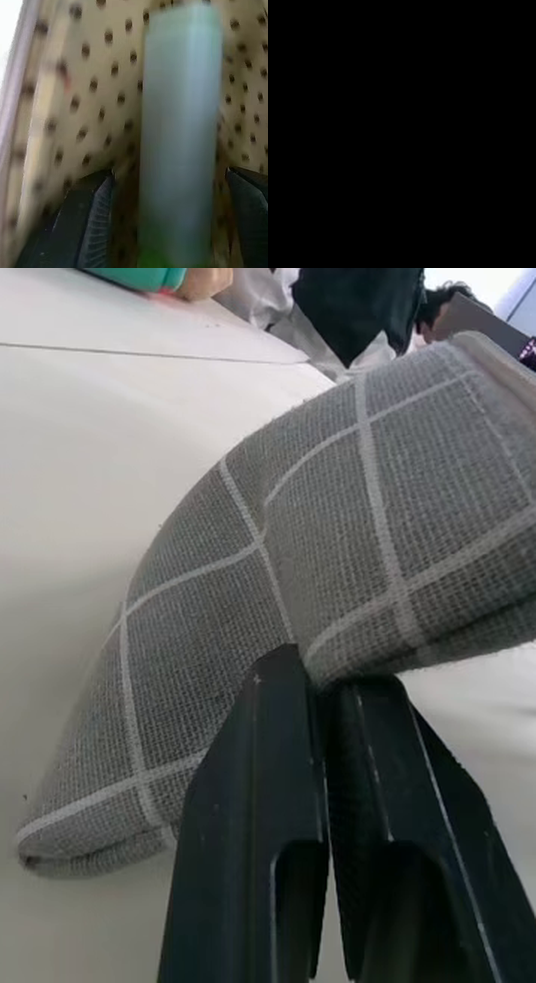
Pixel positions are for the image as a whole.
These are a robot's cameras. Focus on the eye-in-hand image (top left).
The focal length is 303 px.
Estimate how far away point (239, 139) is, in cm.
11.3
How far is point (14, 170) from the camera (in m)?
0.065
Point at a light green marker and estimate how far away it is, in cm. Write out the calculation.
Position in the image: (177, 162)
Opposite edges: (140, 168), (213, 170)
Span in the image = sqrt((213 - 140)^2 + (170 - 168)^2) = 73 px
Actual span: about 2.3 cm
Depth = focal length * actual span / span in the image = 303 * 2.3 / 73 = 9.5 cm
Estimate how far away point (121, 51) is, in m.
0.097
